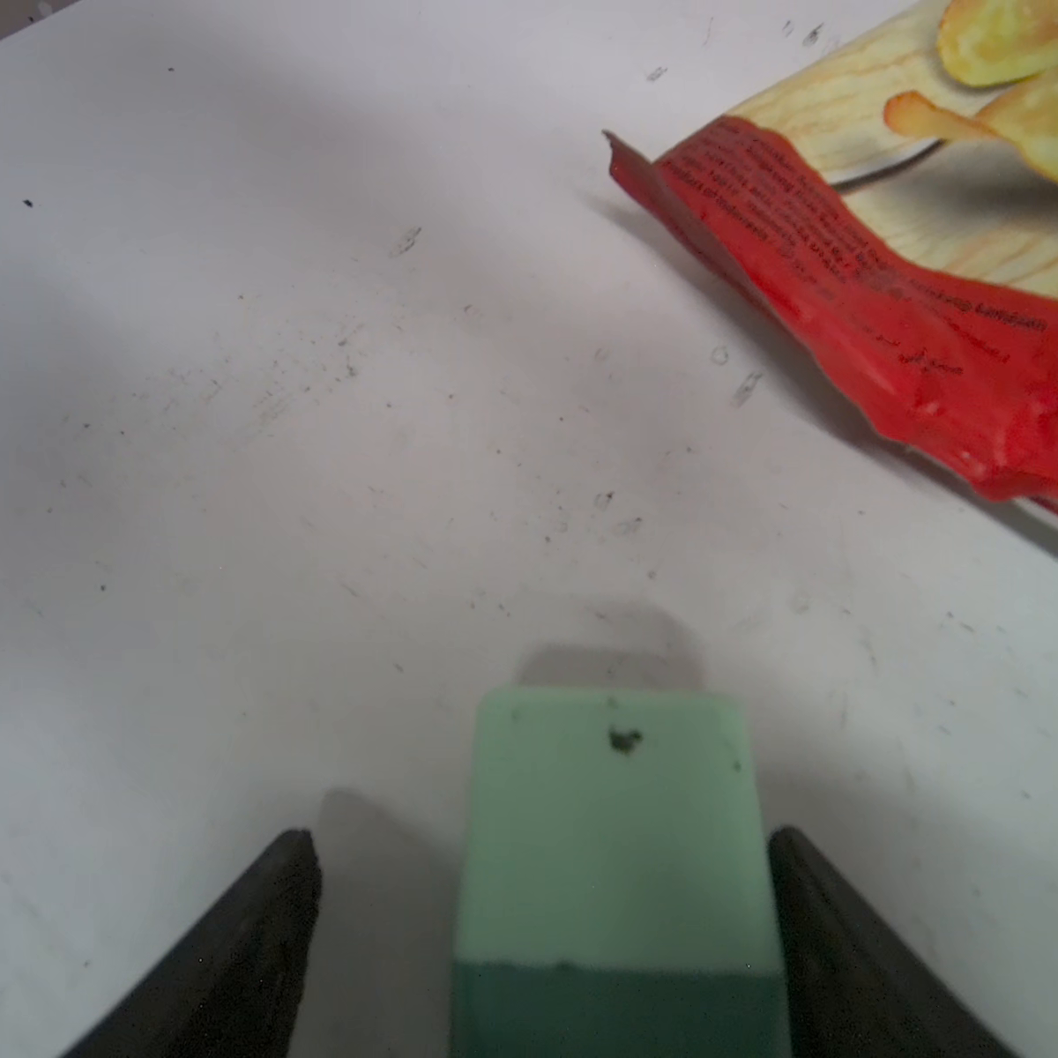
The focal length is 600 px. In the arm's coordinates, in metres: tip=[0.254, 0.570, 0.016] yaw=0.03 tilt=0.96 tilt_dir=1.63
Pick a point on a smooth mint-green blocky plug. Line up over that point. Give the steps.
Smooth mint-green blocky plug: at (614, 825)
Spot straight below the gripper: (535, 858)
Offset right in the picture ≈ 0.011 m
Offset up in the picture ≈ 0.004 m
Picture right, in the arm's axes = (cos(yaw), sin(yaw)) = (cos(0.03), sin(0.03)) = (1.000, 0.030)
Picture up, in the arm's axes = (-sin(yaw), cos(yaw)) = (-0.030, 1.000)
Move = offset right × picture right + offset up × picture up = 0.011 × (1.000, 0.030) + 0.004 × (-0.030, 1.000) = (0.011, 0.004) m
Target = tip + move = (0.254, 0.570) + (0.011, 0.004) = (0.265, 0.574) m
Length of the move = √(0.011² + 0.004²) = 0.012 m
Lined up before moving (within 0.02 m)? 0.012 < 0.02, so yes
